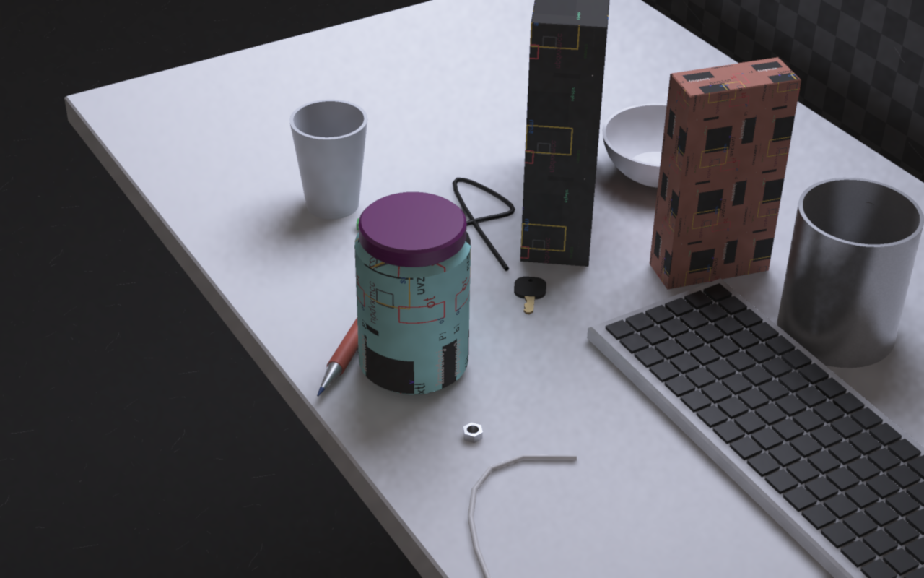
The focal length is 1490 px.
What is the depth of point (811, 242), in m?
1.10
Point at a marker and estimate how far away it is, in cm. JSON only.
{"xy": [341, 357], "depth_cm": 112.1}
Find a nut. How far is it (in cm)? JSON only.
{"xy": [474, 429], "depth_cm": 107.5}
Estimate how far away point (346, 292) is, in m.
1.21
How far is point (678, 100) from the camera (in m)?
1.13
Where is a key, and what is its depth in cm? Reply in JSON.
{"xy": [530, 291], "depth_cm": 120.6}
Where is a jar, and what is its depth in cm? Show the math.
Location: (413, 292)
Endpoints: (412, 191), (412, 394)
Size in the image = 394 - 191 = 203 px
Actual size ≈ 14.8 cm
Depth = focal length × actual size / size in the image = 1490 × 14.8 / 203 = 108.6 cm
